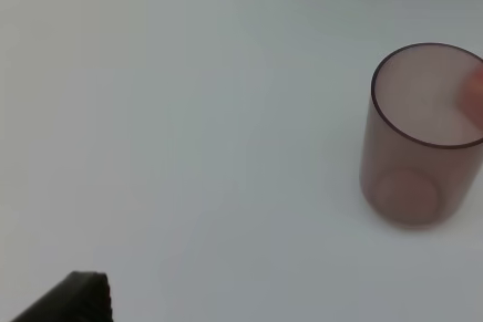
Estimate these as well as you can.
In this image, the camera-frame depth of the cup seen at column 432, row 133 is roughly 384 millimeters.
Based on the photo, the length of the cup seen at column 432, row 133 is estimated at 107 millimeters.
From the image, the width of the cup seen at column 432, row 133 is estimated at 64 millimeters.
